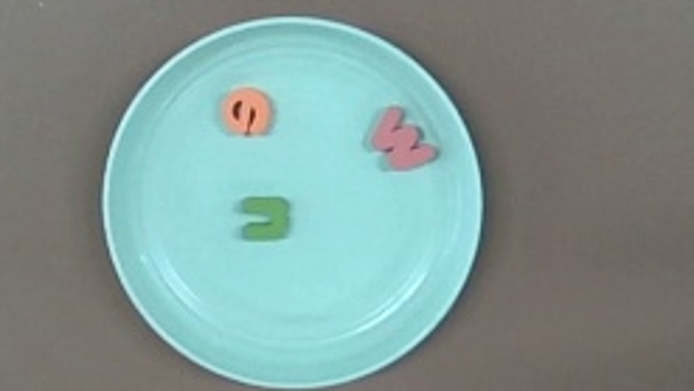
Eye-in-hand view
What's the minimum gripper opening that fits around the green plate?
About 20.1 cm, judging by the image.
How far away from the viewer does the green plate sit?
Depth: 60.1 cm.
